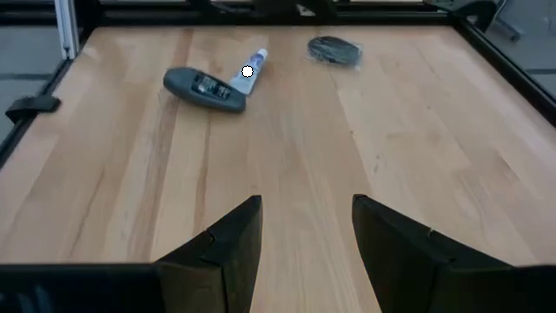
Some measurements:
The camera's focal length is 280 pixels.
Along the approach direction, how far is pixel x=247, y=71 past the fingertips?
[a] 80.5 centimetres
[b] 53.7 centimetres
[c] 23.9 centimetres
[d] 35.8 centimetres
d

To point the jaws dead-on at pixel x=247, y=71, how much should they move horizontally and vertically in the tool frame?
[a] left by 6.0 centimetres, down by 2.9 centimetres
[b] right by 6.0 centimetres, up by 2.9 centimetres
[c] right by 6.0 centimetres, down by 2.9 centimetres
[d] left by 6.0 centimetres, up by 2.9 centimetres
d

